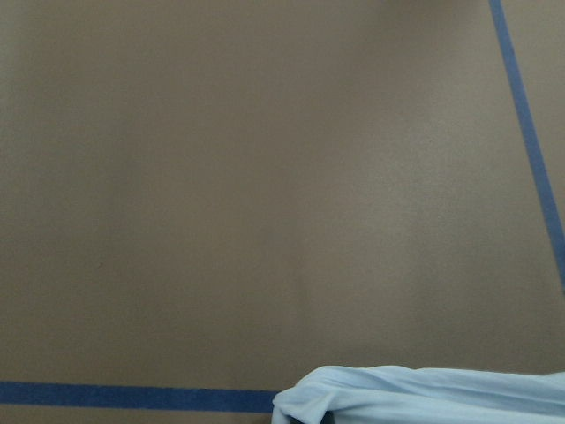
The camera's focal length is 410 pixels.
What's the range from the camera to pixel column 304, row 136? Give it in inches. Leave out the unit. 10.4
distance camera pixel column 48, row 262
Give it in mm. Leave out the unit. 223
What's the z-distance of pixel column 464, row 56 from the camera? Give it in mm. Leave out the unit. 297
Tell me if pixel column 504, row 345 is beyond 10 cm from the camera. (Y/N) Y
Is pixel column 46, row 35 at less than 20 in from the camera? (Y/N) Y
